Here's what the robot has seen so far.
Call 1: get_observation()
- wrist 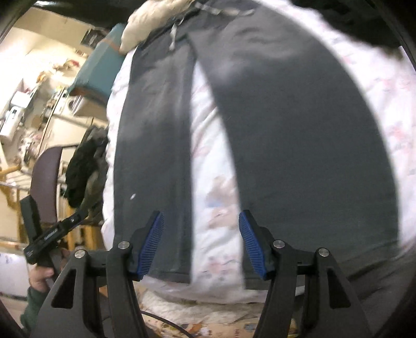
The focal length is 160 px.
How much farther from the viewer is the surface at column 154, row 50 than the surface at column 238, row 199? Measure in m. 0.256 metres
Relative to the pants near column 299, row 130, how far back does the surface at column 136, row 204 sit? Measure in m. 0.144 metres
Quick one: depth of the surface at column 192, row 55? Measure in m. 0.342 metres
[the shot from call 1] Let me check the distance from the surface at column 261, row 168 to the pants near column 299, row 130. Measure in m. 0.073 metres
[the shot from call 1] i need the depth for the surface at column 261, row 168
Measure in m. 0.200 metres
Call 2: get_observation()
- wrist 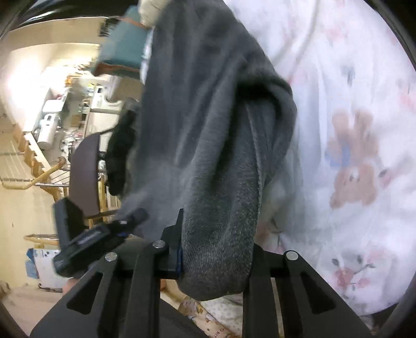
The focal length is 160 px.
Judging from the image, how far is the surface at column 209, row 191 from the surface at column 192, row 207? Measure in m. 0.012 metres
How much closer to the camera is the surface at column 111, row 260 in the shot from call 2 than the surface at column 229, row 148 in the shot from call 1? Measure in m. 0.171 metres
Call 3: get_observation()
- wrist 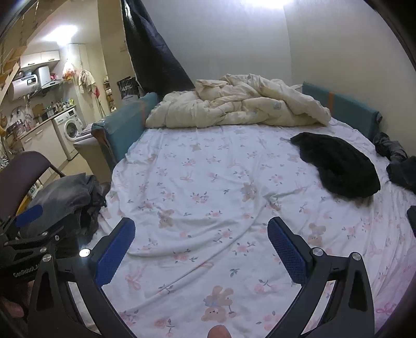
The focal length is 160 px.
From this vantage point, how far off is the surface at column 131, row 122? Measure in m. 0.751 metres
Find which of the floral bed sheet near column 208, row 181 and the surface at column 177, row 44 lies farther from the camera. The surface at column 177, row 44
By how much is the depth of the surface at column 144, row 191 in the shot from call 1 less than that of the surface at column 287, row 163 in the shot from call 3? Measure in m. 0.205 metres
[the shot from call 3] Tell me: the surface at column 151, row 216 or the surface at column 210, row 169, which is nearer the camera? The surface at column 151, row 216
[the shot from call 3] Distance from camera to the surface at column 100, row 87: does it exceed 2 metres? Yep
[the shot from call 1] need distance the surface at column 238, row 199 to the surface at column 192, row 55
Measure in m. 0.377 metres
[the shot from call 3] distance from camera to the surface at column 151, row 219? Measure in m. 0.401 metres
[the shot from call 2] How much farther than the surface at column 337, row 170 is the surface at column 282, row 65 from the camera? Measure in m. 0.032 metres
